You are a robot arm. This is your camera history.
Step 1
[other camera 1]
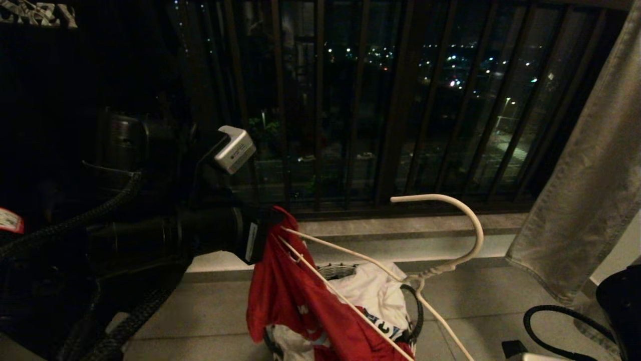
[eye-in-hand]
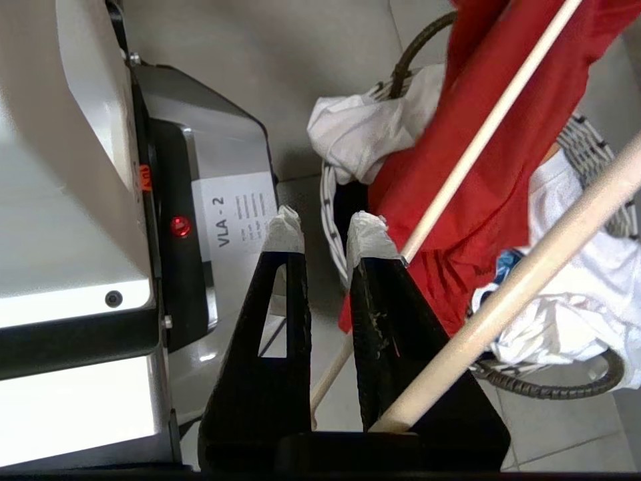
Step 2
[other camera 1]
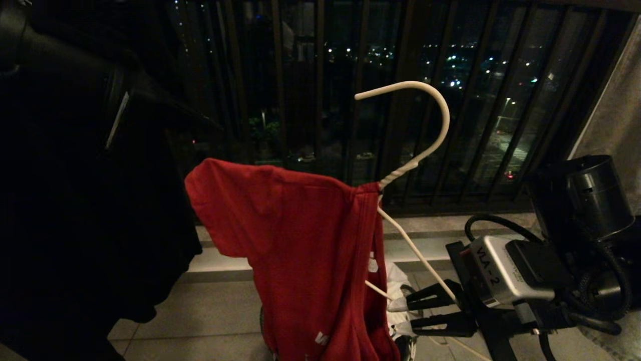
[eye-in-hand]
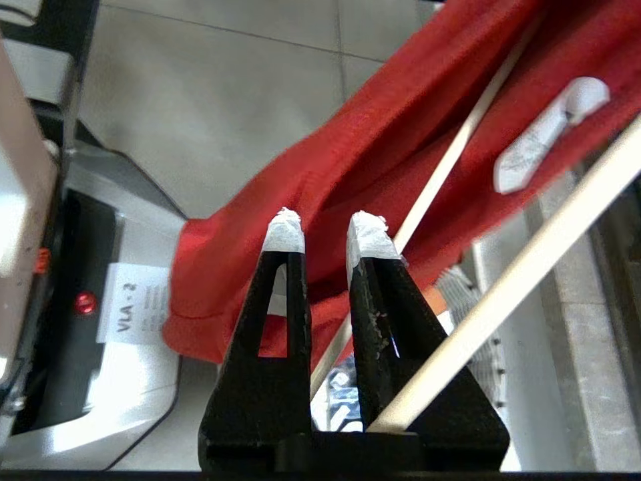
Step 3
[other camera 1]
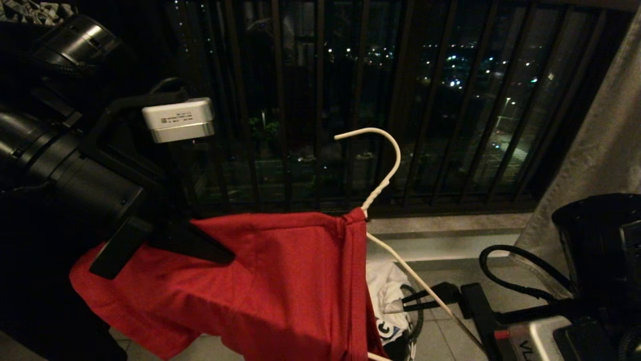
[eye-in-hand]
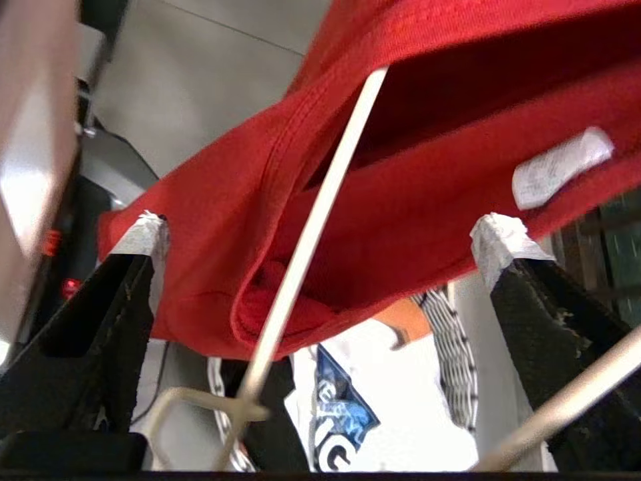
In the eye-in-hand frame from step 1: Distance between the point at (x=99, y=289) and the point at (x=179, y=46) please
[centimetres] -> 64.9
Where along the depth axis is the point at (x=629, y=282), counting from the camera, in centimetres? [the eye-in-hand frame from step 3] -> 76.3
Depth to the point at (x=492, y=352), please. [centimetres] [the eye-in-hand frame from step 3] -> 87.8
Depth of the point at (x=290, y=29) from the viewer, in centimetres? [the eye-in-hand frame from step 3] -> 109.2
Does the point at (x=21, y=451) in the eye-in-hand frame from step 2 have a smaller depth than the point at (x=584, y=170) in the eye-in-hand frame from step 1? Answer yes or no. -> Yes.
